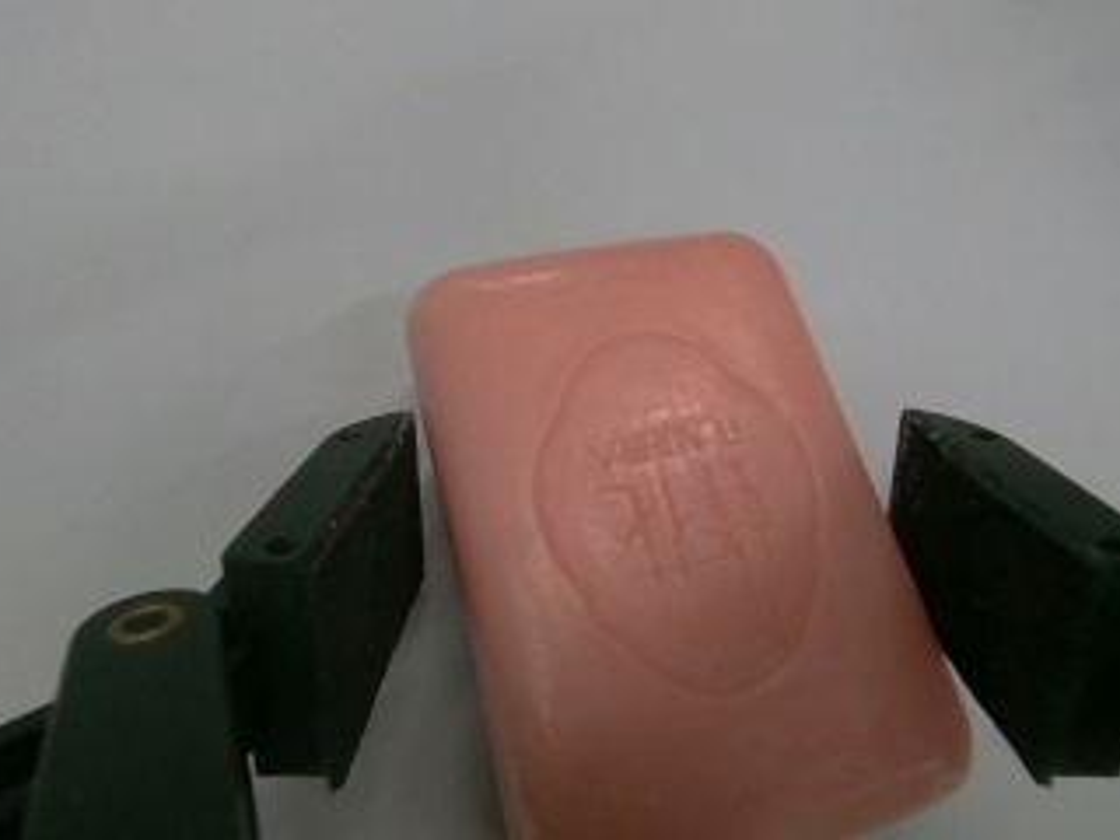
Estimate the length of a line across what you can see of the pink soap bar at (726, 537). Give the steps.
Real size: about 4.9 cm
Edge pixels: (466, 590), (878, 507)
Size in the image = sqrt((878 - 466)^2 + (590 - 507)^2) = 420 px
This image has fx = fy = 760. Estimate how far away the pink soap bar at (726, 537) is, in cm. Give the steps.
Distance from the camera = focal length * real size / size in the image = 760 * 4.9 / 420 = 8.9 cm
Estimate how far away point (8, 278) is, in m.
0.119
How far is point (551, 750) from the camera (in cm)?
7.8
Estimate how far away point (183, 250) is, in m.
0.125
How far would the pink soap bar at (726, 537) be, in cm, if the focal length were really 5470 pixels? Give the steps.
Distance from the camera = focal length * real size / size in the image = 5470 * 4.9 / 420 = 63.8 cm
